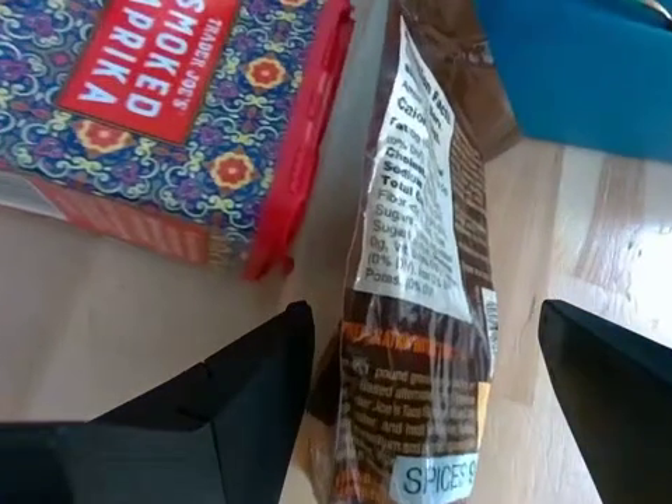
Q1. How far should you strafe to line up with the paprika tin at pixel (133, 114)?
A1. 5.7cm left

Q2. From the jaws, how far left or right is the packet at pixel (419, 280)?
A2. 0.6cm left

Q3. How far does the camera sit from the paprika tin at pixel (133, 114)?
A3. 8.1cm

